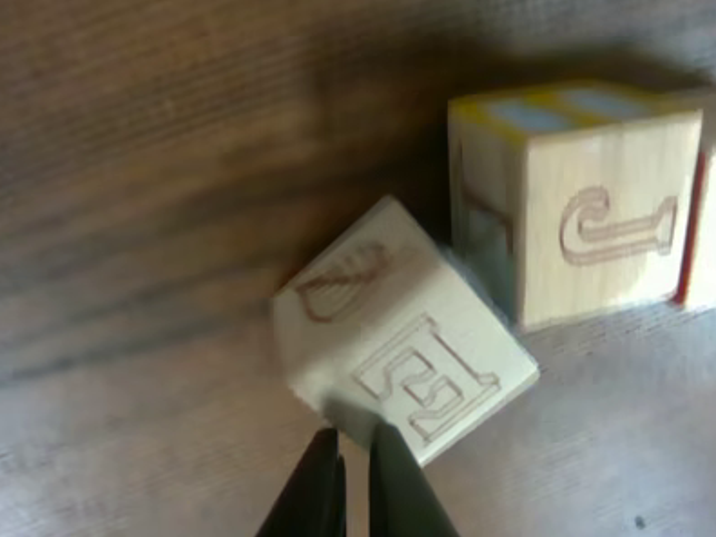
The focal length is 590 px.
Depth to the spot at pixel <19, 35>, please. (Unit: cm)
about 8.8 centimetres
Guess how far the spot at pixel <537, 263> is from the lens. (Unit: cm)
about 8.8 centimetres
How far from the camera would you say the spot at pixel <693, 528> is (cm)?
about 17.7 centimetres
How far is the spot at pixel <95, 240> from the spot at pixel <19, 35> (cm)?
about 3.5 centimetres
